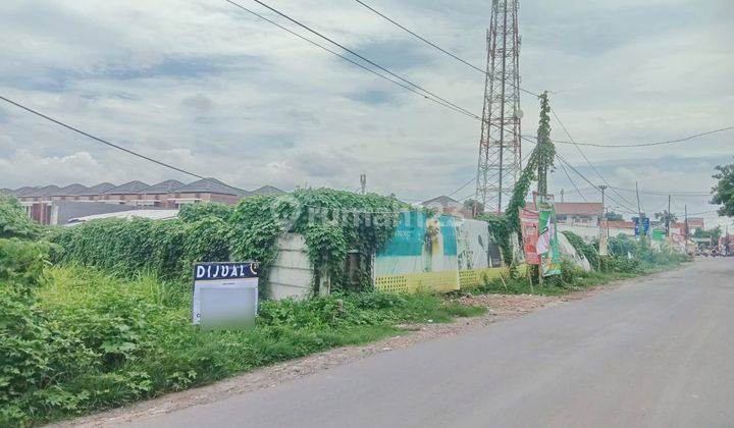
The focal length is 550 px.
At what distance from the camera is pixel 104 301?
24.6ft

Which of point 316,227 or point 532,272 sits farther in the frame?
point 532,272

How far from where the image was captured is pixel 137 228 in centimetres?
1577

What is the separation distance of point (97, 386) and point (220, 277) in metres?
2.98

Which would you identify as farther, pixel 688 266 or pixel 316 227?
pixel 688 266

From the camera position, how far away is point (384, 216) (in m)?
13.9

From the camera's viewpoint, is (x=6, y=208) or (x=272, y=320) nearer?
(x=272, y=320)

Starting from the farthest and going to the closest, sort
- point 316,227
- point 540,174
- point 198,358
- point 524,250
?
point 540,174 > point 524,250 > point 316,227 > point 198,358

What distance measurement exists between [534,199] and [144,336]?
17.0 metres

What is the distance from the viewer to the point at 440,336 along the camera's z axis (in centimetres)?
1020

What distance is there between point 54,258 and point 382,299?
12.3m

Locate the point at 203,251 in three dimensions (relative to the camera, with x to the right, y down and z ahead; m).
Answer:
(-4.05, 0.92, 13.71)

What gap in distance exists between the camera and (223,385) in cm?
675

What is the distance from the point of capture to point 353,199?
1334cm

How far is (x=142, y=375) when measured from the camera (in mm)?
6352

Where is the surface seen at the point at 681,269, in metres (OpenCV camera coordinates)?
(23.86, 4.21, 42.00)

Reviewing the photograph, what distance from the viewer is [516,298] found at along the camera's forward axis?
1720cm

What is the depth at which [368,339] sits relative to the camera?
962 centimetres

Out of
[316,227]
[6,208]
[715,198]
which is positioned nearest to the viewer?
[316,227]

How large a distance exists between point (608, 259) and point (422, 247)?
2149 cm

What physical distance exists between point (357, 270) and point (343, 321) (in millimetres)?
2837

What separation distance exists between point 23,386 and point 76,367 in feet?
1.92

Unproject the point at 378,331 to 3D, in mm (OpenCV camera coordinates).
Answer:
(217, 2180, 10250)
